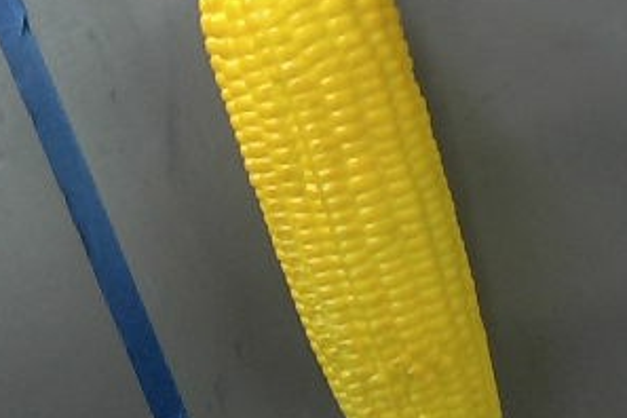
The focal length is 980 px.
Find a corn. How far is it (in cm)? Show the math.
Position in the image: (300, 26)
Edges: (289, 284), (457, 228)
Span in pixels = sqrt((457 - 289)**2 + (284 - 228)**2) = 177 px
Physical span ~ 4.6 cm
Distance from the camera = focal length * physical span / span in pixels = 980 * 4.6 / 177 = 25.5 cm
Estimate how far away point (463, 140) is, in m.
0.285
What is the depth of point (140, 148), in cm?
28.3
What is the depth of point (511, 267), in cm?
28.9
